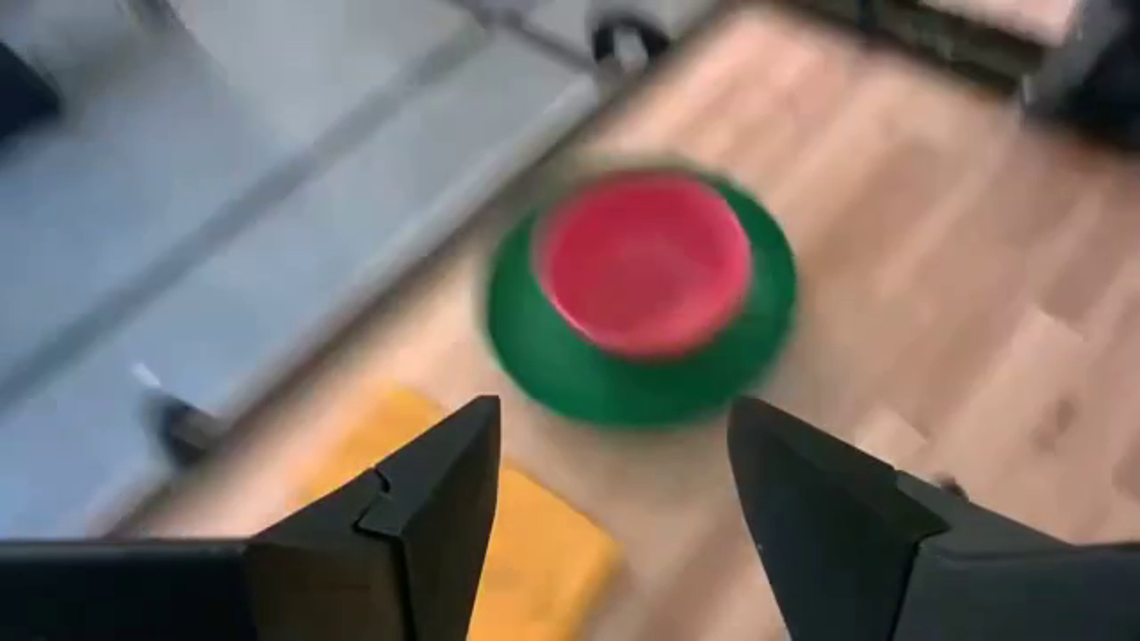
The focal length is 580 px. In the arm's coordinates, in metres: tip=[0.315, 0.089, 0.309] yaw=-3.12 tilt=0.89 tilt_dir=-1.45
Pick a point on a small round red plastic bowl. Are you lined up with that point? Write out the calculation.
Small round red plastic bowl: pixel (643, 259)
Spot straight below the gripper: (652, 596)
Error right in the image ~ 0.011 m
Error up in the image ~ 0.247 m
Image right, in the arm's axes = (cos(yaw), sin(yaw)) = (cos(-3.12), sin(-3.12)) = (-1.000, -0.022)
Image up, in the arm's axes = (-sin(yaw), cos(yaw)) = (0.022, -1.000)
Move = error right * image right + error up * image up = 0.011 * (-1.000, -0.022) + 0.247 * (0.022, -1.000) = (-0.006, -0.247) m
Target = tip + move = (0.315, 0.089) + (-0.006, -0.247) = (0.309, -0.158) m
Length of the move = sqrt((-0.006)**2 + (-0.247)**2) = 0.247 m
Lined up (within 0.02 m)? 0.247 >= 0.02, so no
